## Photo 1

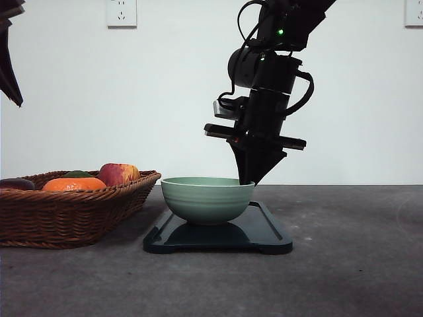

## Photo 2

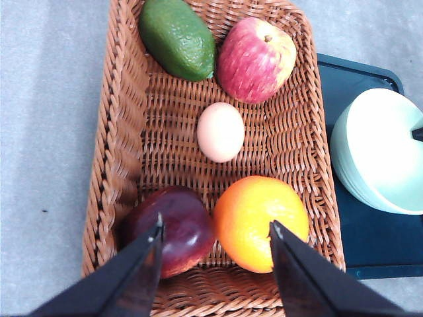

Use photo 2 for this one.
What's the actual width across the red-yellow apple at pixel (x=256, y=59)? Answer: Something like 0.068 m.
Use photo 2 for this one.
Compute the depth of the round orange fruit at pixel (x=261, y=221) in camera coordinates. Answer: That's 0.227 m.
